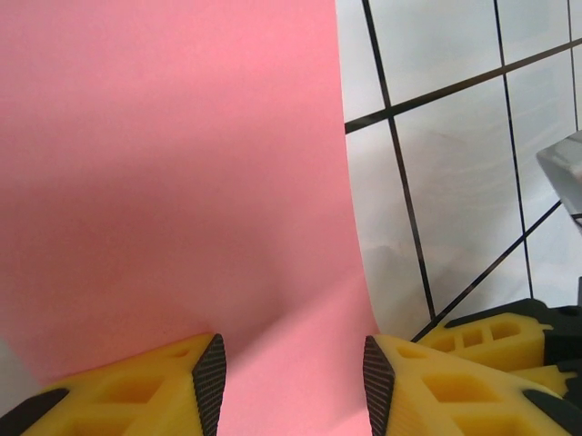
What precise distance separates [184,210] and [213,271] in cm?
1.8

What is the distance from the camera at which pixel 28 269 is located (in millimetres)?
75

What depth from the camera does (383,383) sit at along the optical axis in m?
0.077

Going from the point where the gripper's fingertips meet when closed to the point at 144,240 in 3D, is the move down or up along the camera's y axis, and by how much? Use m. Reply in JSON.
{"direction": "up", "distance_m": 0.029}

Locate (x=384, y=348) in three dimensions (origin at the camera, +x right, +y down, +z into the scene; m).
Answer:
(0.021, 0.028, 0.080)

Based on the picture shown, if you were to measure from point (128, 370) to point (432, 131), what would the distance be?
0.490ft

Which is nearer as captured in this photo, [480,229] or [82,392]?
[82,392]

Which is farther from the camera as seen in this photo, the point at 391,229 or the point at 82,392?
the point at 391,229

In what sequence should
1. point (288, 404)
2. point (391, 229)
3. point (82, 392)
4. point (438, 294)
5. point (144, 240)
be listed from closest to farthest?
point (82, 392), point (144, 240), point (288, 404), point (391, 229), point (438, 294)

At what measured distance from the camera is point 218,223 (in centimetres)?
9.6

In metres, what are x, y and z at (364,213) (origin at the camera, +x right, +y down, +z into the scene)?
(0.029, -0.002, 0.139)

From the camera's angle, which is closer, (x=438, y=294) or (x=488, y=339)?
(x=488, y=339)

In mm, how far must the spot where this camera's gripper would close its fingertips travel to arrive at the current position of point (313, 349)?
31

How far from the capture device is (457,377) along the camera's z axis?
6.9cm

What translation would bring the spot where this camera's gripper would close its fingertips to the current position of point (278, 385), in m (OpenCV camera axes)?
(-0.005, 0.019, 0.021)

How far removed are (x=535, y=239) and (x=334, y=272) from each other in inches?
7.05

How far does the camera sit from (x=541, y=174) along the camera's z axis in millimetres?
231

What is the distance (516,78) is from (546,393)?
201 millimetres

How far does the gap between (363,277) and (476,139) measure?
103 mm

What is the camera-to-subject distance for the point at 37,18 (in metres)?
0.072

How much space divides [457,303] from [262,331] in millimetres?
120

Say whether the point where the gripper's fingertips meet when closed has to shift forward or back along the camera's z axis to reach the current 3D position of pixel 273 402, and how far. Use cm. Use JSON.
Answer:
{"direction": "forward", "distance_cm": 2.1}

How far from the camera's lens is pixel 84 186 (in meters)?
0.078

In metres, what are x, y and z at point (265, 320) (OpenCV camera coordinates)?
(-0.007, 0.030, 0.108)

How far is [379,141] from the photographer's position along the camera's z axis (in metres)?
0.142

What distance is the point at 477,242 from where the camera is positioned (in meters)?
0.190

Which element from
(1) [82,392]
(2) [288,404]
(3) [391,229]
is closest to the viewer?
(1) [82,392]
